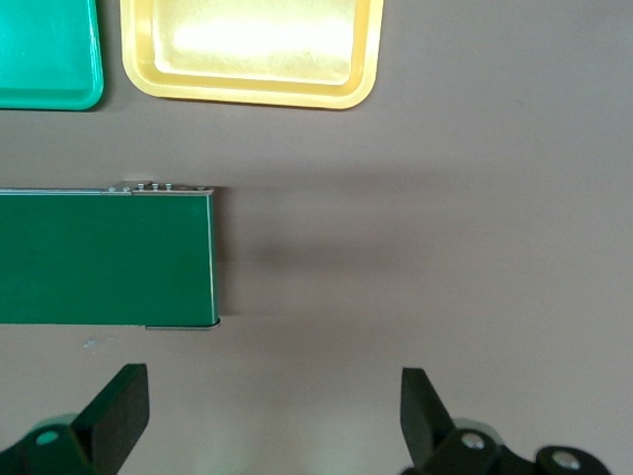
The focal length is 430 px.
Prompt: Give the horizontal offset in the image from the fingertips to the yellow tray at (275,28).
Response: 2.0 centimeters to the left

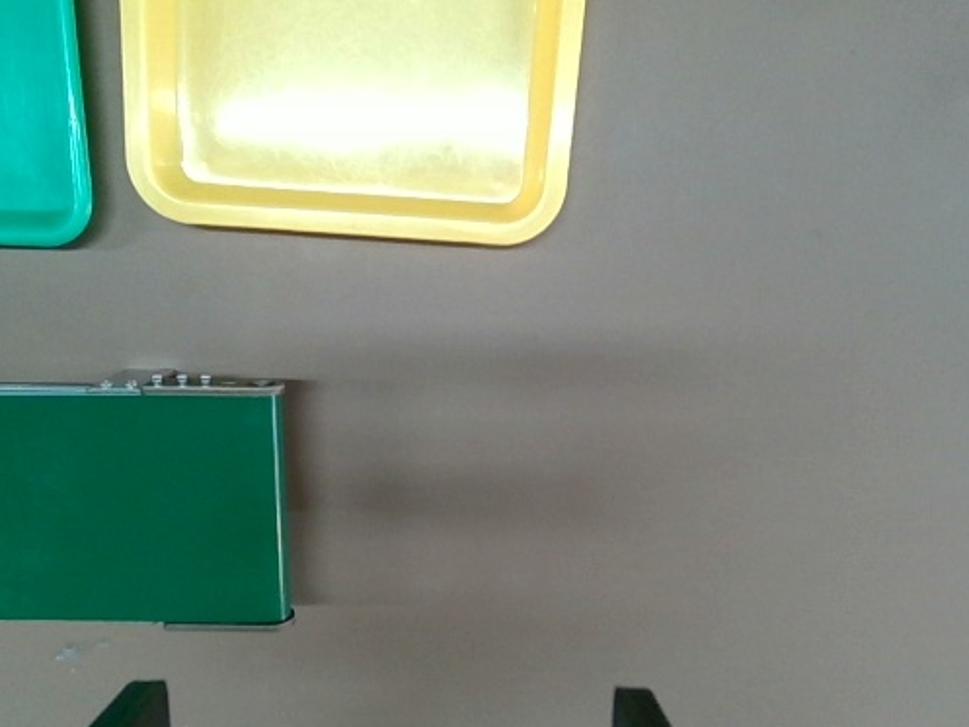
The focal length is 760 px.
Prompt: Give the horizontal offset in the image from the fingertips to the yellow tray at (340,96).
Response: 5.3 centimeters to the left

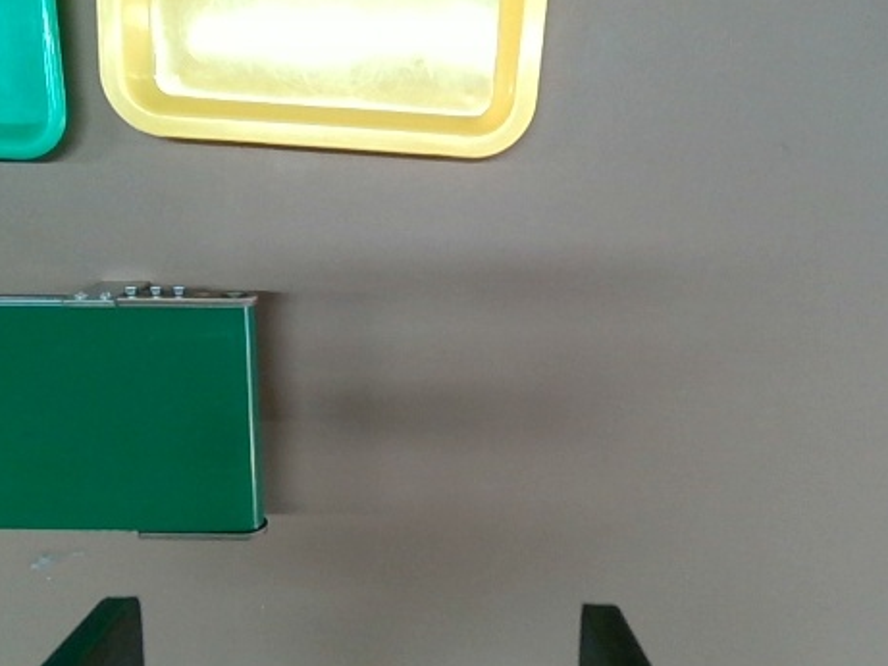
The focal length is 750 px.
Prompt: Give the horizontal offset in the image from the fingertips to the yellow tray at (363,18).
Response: 2.0 centimeters to the left

